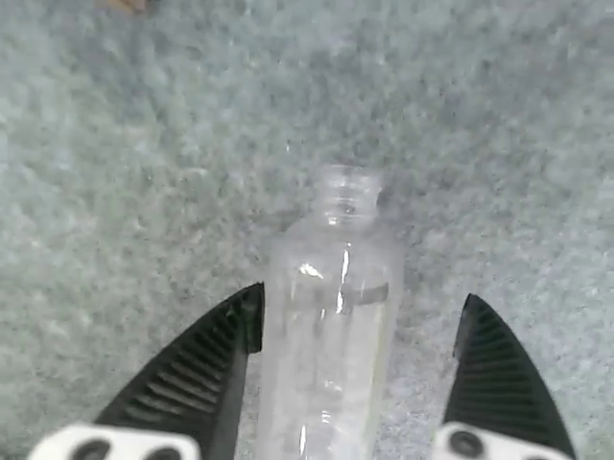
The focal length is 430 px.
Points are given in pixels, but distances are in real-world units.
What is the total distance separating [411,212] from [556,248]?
58 millimetres

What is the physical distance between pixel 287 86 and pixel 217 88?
0.072 ft

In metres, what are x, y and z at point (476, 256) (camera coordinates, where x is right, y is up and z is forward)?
(0.060, -0.010, 0.161)

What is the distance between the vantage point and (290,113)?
0.458ft

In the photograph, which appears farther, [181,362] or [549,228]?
[549,228]

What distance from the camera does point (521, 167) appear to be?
0.494 ft

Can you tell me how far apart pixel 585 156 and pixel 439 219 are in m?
0.054

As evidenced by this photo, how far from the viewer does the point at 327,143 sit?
0.144 metres

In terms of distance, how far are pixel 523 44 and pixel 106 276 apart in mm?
159

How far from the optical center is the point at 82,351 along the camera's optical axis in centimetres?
16.4

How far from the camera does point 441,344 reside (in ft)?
0.568

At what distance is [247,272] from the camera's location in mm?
157

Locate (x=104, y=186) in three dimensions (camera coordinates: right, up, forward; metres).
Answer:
(-0.070, 0.015, 0.144)

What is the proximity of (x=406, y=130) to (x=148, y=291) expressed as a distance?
0.107 meters

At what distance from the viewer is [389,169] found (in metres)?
0.148

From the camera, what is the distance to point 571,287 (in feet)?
0.553

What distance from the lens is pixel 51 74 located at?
132 millimetres

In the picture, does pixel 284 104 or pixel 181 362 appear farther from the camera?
pixel 284 104

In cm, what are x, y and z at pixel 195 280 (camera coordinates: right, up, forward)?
(-4.3, -1.8, 15.7)

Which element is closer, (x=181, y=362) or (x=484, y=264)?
(x=181, y=362)

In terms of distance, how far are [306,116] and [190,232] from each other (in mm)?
56
